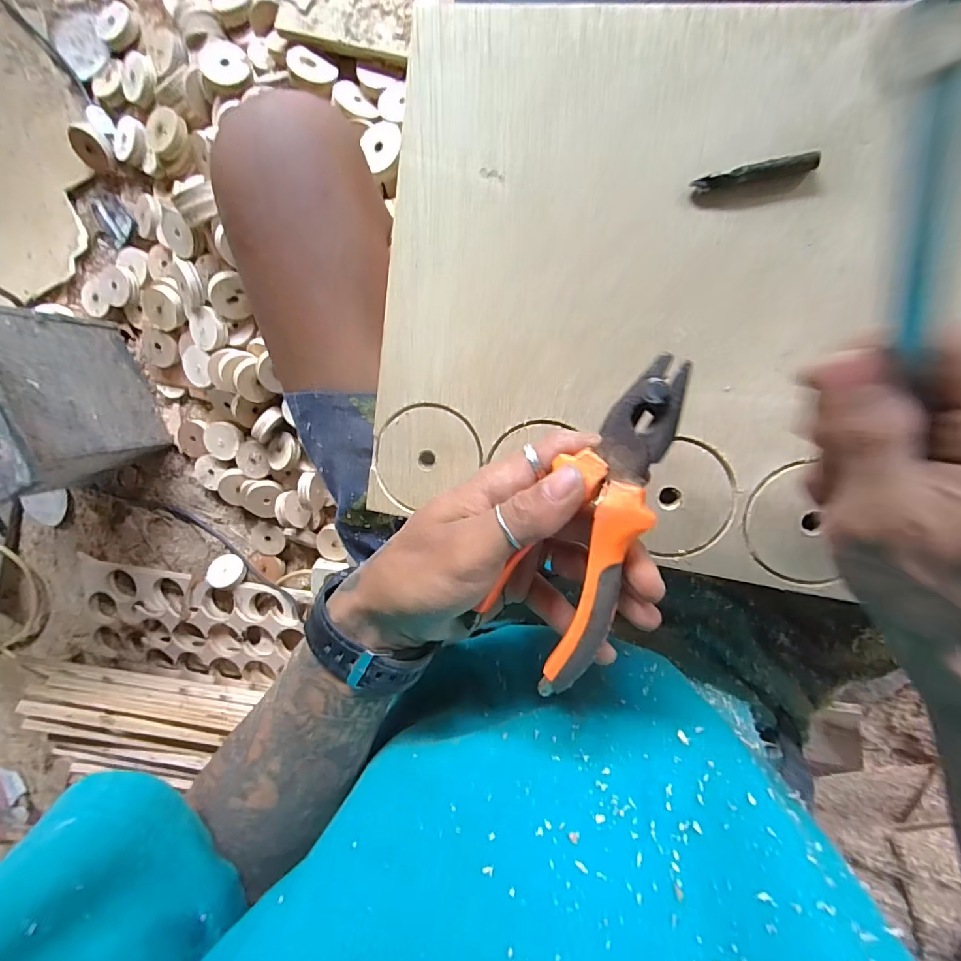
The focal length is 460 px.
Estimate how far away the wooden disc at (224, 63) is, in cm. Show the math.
Opposite edges: (198, 67), (251, 67)
Actual size across the view ≈ 7.1 cm
Size in the image = 251 - 198 = 53 px
Depth = focal length * actual size / size in the image = 460 * 7.1 / 53 = 61.6 cm
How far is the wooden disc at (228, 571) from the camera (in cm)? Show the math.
Opposite edges: (205, 572), (246, 571)
Actual size across the view ≈ 7.6 cm
Size in the image = sqrt((246 - 205)^2 + (572 - 571)^2) = 41 px
Depth = focal length * actual size / size in the image = 460 * 7.6 / 41 = 85.3 cm
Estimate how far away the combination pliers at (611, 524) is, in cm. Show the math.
Opposite edges: (641, 374), (564, 692)
Actual size across the view ≈ 14.1 cm
Size in the image = sqrt((641 - 564)^2 + (692 - 374)^2) = 327 px
Depth = focal length * actual size / size in the image = 460 * 14.1 / 327 = 19.8 cm
